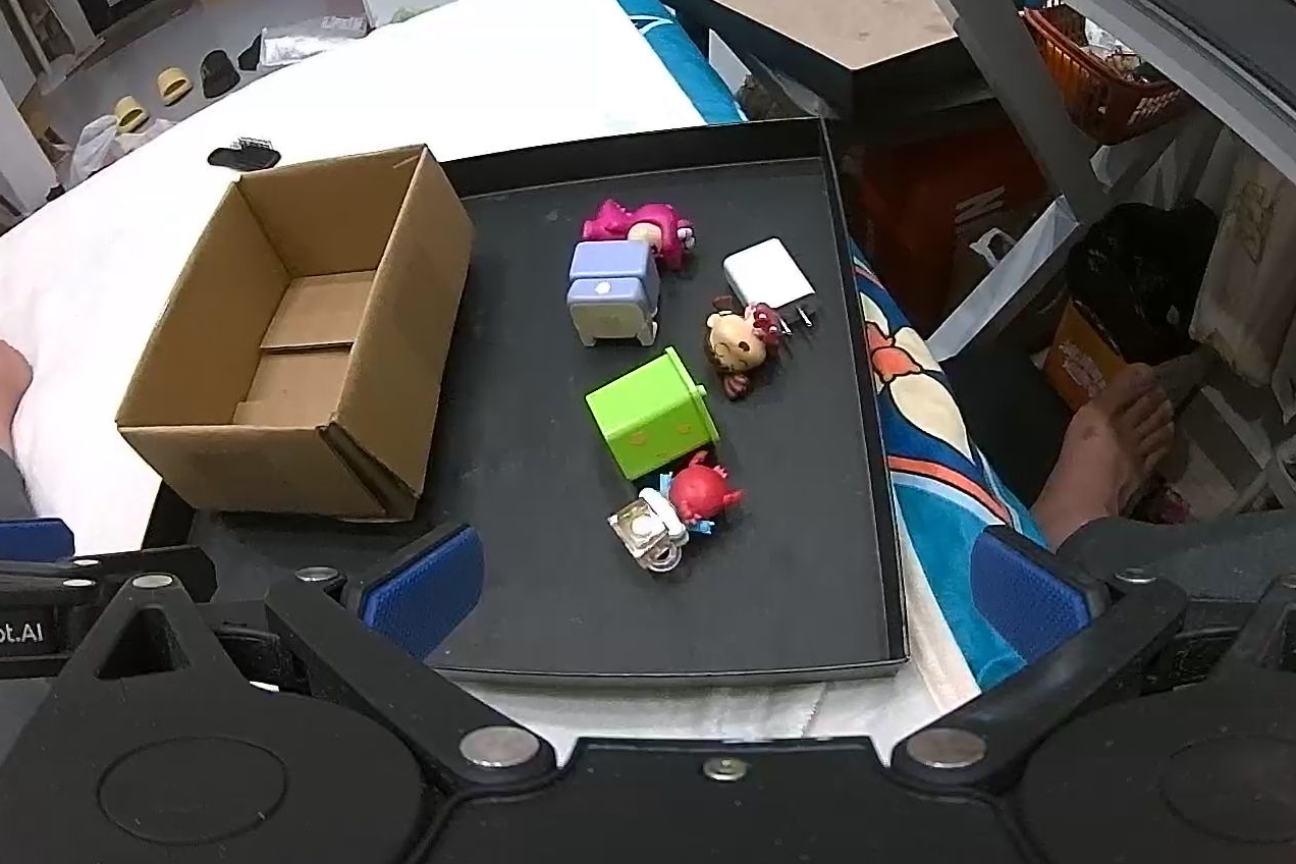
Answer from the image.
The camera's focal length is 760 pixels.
> Out of the cardboard box seen at (286, 383) and the green cube seen at (649, 415), which is the smaller object in actual size?
A) the cardboard box B) the green cube
B) the green cube
> Which way sideways should the cardboard box seen at (286, 383) move so that it sits halfway across the photo horizontally?
A) left B) right
B) right
> To reach the black tray seen at (791, 590), does the cardboard box seen at (286, 383) need to go left or right, judging by the image?
A) left B) right
B) right
> Someone wants to drag the cardboard box seen at (286, 383) to the green cube seen at (649, 415). Do they drag it right or left in the picture?
A) left B) right
B) right
> Would a person carrying the cardboard box seen at (286, 383) over to the small doll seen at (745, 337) have to move it toward the right or the left side of the photo?
A) right B) left
A) right
